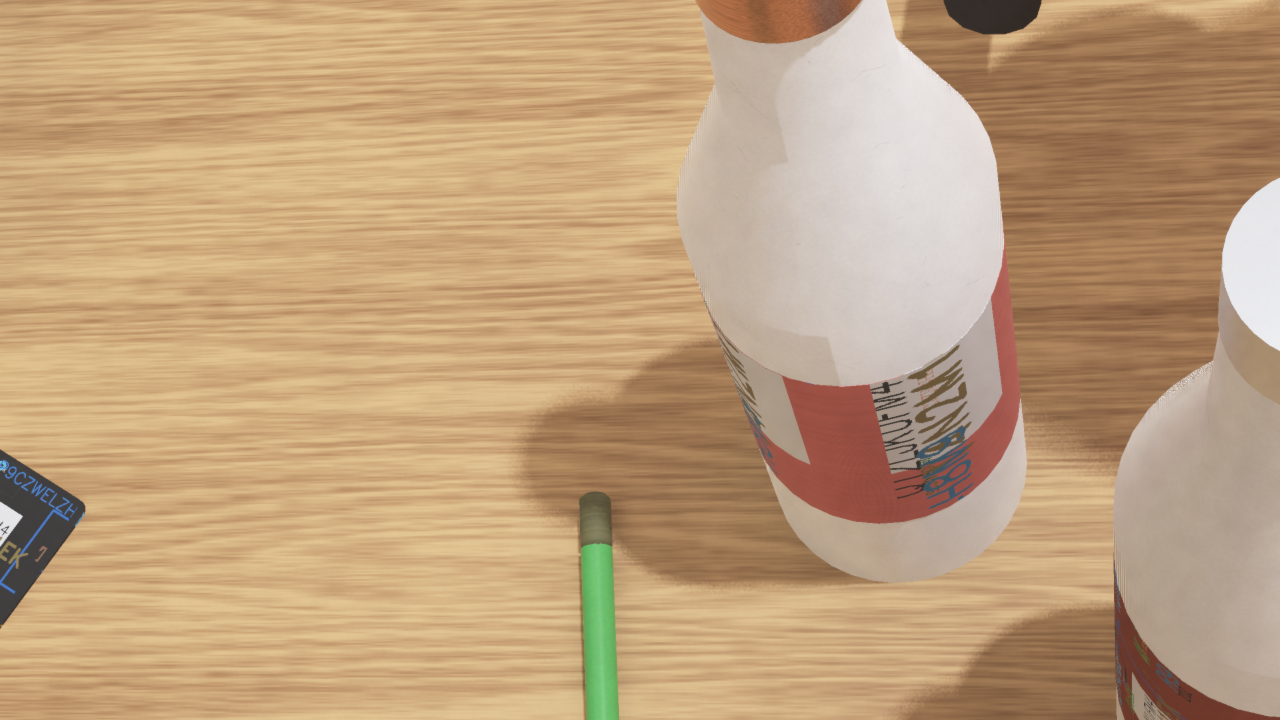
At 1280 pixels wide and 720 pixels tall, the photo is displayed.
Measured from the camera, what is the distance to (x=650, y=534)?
0.572 meters

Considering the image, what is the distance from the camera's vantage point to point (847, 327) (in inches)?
16.93

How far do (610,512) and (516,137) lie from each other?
0.111m

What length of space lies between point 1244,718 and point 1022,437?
0.438ft

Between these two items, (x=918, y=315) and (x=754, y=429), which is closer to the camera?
(x=918, y=315)

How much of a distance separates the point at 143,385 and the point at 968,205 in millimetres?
266

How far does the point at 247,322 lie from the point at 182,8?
0.102 meters

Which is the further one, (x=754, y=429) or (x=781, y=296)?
(x=754, y=429)

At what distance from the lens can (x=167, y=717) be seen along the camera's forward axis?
22.65 inches

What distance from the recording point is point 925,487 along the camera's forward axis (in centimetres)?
50.4

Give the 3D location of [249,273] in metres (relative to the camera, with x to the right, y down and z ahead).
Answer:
(-0.102, -0.023, 0.622)

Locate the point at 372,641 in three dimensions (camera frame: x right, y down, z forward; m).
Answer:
(-0.064, 0.068, 0.574)

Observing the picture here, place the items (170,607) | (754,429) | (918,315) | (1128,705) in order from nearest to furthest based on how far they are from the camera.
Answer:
1. (918,315)
2. (1128,705)
3. (754,429)
4. (170,607)

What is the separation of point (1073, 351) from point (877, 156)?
0.181 m

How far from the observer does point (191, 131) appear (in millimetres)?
644

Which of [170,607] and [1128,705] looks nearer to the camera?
[1128,705]

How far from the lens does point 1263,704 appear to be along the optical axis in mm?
407

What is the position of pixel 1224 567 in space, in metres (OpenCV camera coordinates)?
(0.093, 0.033, 0.379)

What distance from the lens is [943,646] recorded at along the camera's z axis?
547 mm

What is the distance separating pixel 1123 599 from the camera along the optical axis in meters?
0.424

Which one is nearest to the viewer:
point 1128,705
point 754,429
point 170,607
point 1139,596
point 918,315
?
point 1139,596

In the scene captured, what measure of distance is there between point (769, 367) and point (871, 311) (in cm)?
3.4

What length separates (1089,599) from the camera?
1.789 feet
